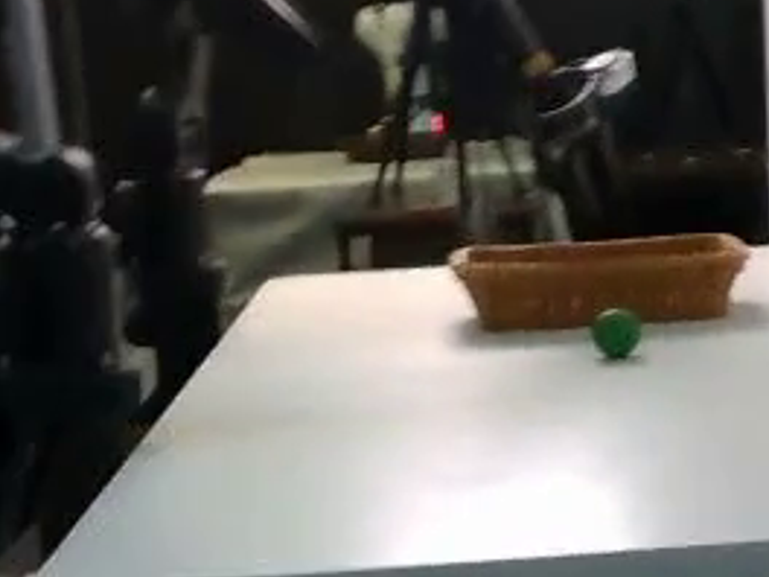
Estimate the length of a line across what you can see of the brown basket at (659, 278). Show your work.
True size ~ 26.3 cm
Opposite edges: (466, 290), (736, 275)
Apparent size = sqrt((736 - 466)**2 + (290 - 275)**2) = 270 px
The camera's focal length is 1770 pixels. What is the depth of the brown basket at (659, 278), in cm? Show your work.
Distance = focal length * true size / apparent size = 1770 * 26.3 / 270 = 172.4 cm
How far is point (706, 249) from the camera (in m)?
1.791
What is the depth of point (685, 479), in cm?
110.3
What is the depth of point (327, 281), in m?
2.140
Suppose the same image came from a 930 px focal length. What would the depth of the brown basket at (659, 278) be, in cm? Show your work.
Distance = focal length * true size / apparent size = 930 * 26.3 / 270 = 90.6 cm
